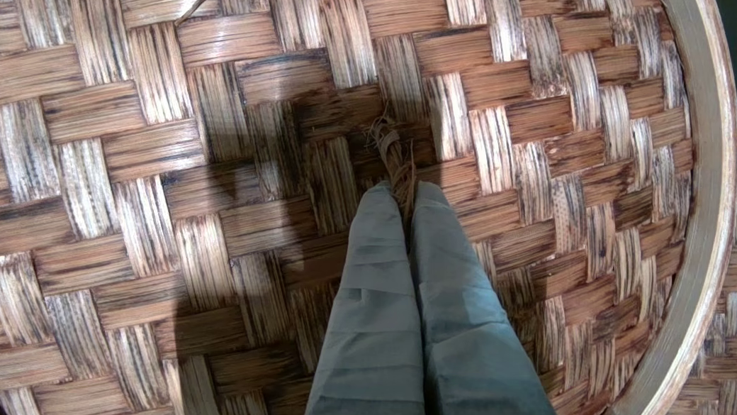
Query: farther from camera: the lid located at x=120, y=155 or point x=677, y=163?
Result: point x=677, y=163
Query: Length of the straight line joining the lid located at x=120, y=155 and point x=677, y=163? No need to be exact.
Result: 18 cm
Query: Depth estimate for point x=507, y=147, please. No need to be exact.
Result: 15 cm
